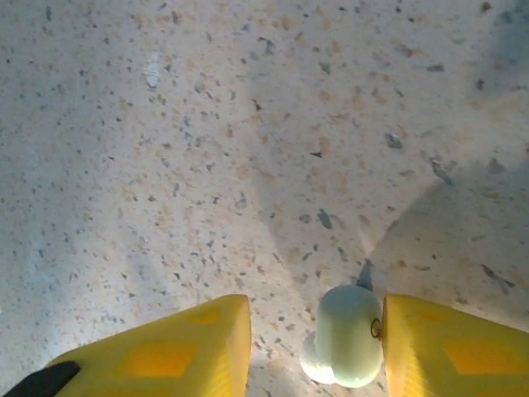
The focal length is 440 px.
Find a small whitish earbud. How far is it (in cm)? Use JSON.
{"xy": [344, 336], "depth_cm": 9.6}
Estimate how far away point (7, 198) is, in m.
0.206
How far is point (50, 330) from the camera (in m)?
0.200
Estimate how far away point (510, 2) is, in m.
0.078
